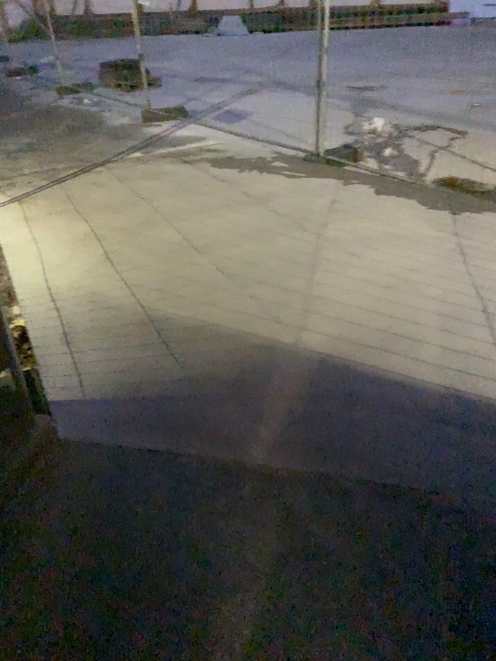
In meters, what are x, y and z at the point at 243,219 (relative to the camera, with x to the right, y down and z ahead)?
(-0.03, -0.82, 4.31)

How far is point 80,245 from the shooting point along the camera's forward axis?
4055mm

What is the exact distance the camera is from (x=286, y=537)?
164 centimetres

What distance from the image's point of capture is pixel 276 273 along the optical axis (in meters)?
3.39

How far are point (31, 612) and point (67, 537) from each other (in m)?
0.24

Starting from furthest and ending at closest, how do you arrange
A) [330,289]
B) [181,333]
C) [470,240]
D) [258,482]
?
[470,240]
[330,289]
[181,333]
[258,482]

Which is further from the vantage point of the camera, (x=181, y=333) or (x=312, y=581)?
(x=181, y=333)

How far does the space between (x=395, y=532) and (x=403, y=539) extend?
0.03m

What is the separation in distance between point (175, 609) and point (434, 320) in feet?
6.31

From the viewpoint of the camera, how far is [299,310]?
2951 mm

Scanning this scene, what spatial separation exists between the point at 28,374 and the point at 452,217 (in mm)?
3300

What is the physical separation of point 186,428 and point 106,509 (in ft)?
1.45

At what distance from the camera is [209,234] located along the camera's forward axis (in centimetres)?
405

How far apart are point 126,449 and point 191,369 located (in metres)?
0.57

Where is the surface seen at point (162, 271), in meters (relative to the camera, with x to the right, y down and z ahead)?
(-0.54, -0.34, 3.53)

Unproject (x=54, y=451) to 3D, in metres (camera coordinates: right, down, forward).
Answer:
(-0.71, 0.47, 2.01)

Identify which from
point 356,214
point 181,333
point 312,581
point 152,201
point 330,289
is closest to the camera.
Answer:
point 312,581

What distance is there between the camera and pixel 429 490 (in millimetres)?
1769

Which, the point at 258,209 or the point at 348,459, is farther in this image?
the point at 258,209

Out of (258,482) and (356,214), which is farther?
(356,214)

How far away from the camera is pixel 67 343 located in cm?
275

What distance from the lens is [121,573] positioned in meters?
1.56

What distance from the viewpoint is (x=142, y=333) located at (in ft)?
9.22
